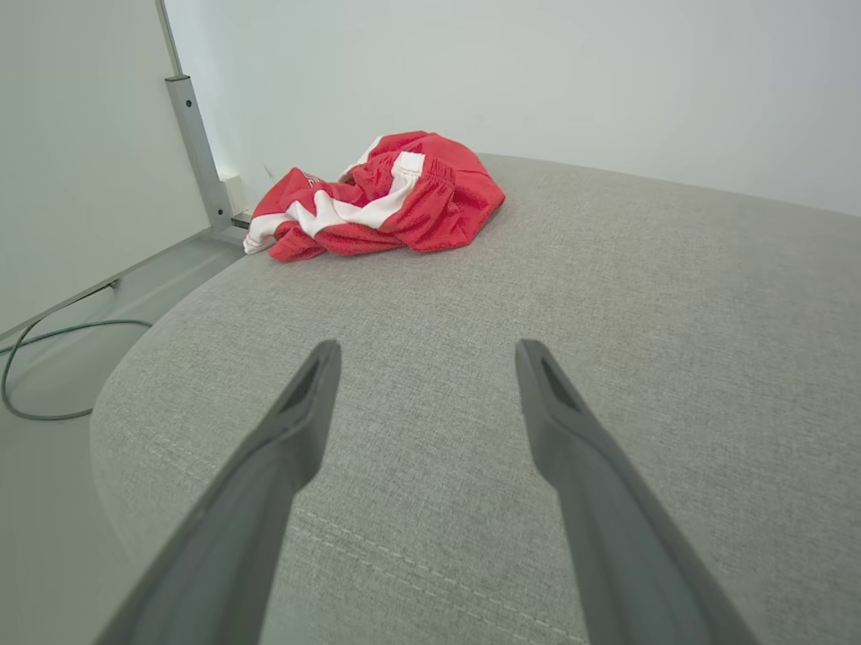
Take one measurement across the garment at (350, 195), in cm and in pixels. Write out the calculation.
Physical size ≈ 20.6 cm
Edge pixels: (260, 202), (498, 186)
Size in the image = √((498 - 260)² + (202 - 186)²) = 239 px
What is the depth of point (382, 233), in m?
0.319
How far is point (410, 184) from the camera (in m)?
0.302
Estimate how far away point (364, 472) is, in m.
0.210
